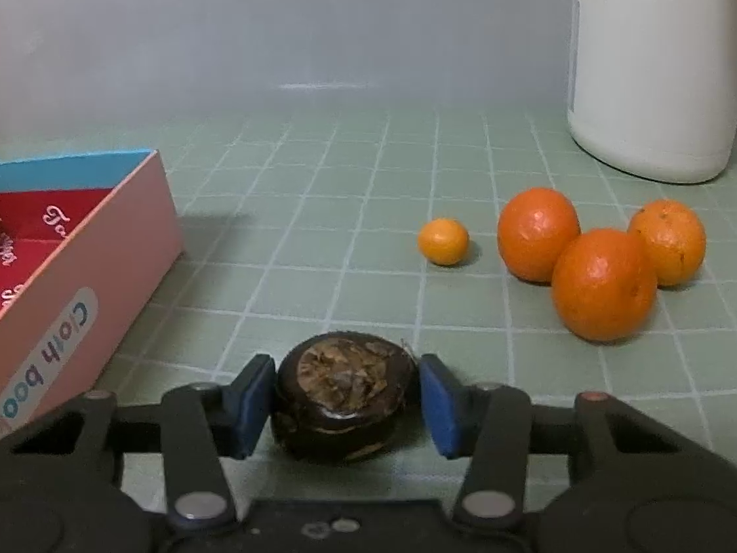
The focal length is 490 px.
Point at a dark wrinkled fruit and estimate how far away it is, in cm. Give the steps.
Location: (345, 385)
Edge pixels: (275, 389), (406, 404)
Size in pixels = √((406 - 275)² + (404 - 389)²) = 132 px
True size ≈ 3.4 cm
Distance from the camera = focal length × true size / size in pixels = 490 × 3.4 / 132 = 12.6 cm
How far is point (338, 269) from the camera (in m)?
0.224
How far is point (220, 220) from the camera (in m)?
0.270
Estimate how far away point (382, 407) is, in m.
0.118
